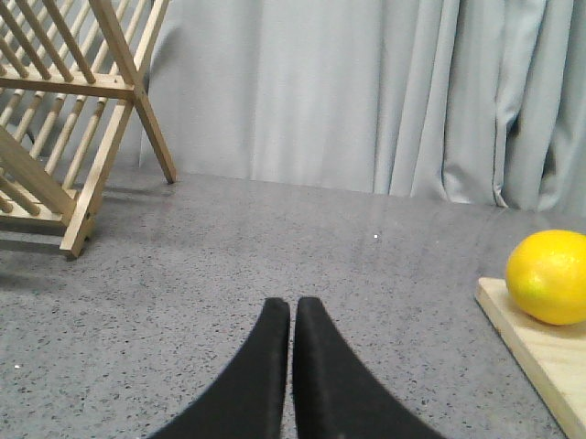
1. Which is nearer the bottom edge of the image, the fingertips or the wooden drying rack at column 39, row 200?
The fingertips.
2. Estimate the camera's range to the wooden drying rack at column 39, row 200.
35.8 cm.
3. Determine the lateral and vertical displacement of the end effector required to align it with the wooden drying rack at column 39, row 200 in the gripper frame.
19.5 cm left, then 5.3 cm down.
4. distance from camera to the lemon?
30.5 cm.
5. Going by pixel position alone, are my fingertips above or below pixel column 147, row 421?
Above.
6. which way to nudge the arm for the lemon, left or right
Right.
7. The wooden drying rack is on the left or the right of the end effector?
Left.
